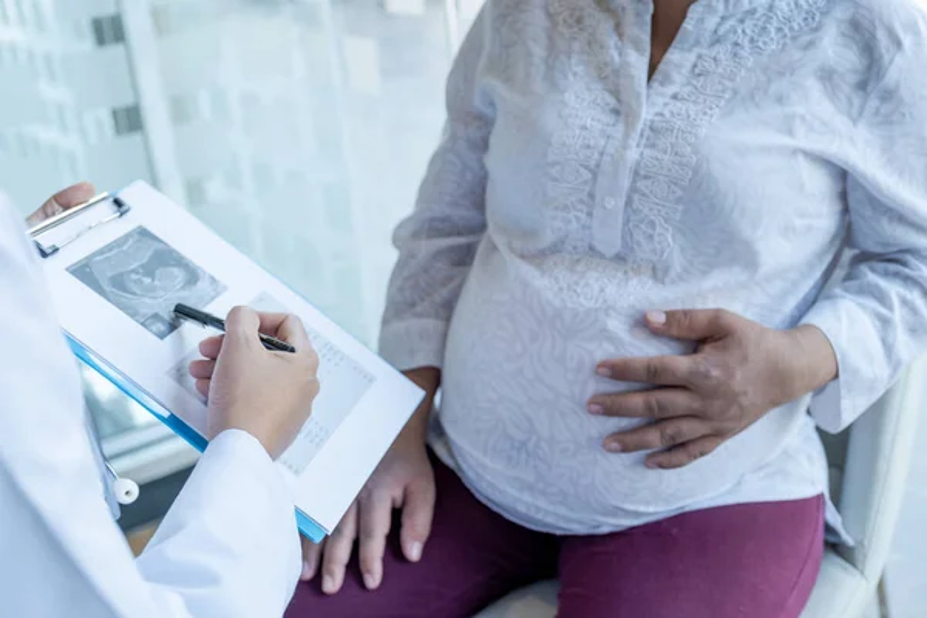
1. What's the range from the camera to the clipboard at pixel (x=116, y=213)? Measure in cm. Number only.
105.2
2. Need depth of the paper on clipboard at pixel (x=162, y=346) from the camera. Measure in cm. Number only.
100.9
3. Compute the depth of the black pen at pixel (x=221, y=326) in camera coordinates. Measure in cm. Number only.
102.2
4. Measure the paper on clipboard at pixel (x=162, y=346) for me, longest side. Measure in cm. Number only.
29.4
